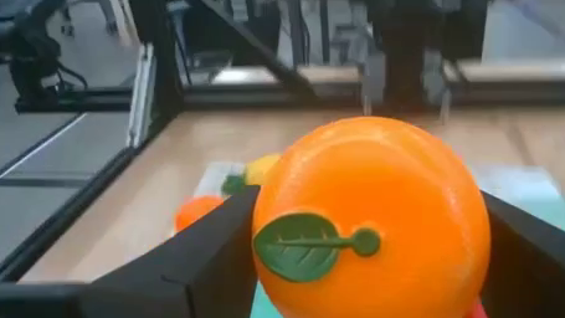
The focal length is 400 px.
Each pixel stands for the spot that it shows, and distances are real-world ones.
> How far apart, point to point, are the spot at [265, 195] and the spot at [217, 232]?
1.2 cm
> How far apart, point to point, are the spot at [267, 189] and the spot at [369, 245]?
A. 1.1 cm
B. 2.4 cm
B. 2.4 cm
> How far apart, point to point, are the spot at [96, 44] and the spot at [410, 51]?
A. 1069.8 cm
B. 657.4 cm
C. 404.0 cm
C. 404.0 cm
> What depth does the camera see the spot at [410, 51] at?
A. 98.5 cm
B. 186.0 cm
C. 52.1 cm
C. 52.1 cm
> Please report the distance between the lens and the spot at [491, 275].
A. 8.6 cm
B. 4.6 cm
A. 8.6 cm
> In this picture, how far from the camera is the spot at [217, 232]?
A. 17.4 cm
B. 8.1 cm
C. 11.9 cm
B. 8.1 cm
